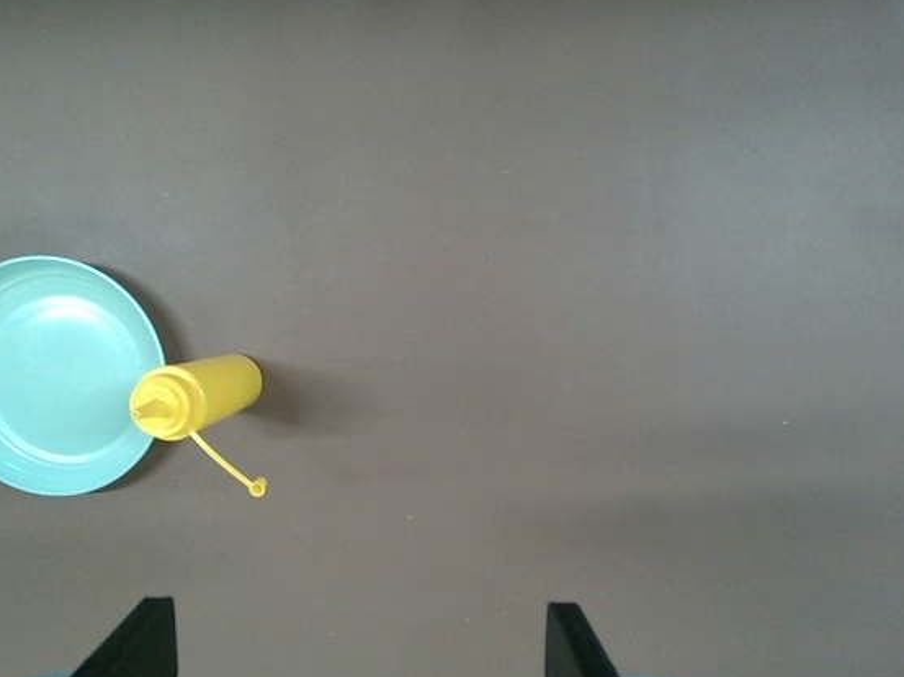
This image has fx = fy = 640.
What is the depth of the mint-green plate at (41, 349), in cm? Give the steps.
True span ≈ 19.7 cm
Opposite edges: (27, 490), (61, 259)
Apparent span = √((61 - 27)² + (490 - 259)²) = 233 px
Distance from the camera = focal length × true span / apparent span = 640 × 19.7 / 233 = 54.1 cm
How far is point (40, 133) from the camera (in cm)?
51.5
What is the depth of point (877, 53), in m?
0.479
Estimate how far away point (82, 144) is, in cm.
51.5
